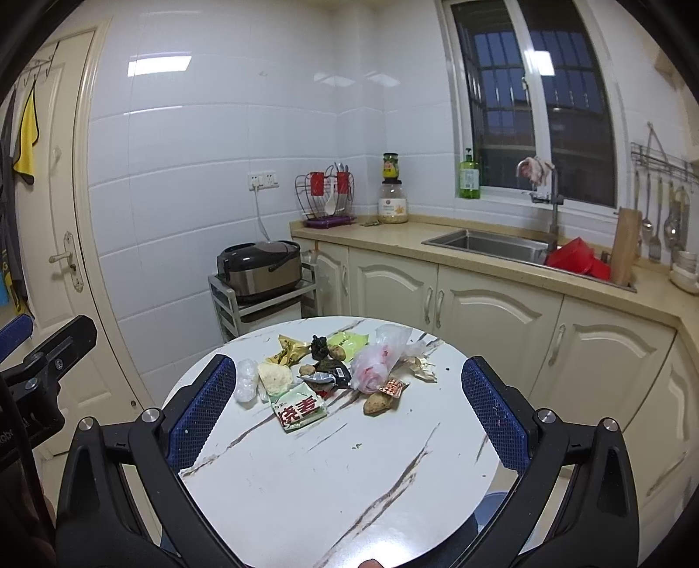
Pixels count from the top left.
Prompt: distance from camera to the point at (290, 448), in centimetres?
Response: 30.3 cm

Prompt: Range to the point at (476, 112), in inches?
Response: 43.4 in

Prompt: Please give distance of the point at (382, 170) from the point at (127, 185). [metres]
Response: 1.326 m

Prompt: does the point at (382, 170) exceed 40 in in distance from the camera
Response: yep

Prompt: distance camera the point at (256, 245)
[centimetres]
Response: 106.0 cm

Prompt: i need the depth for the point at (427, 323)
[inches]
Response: 37.0 in

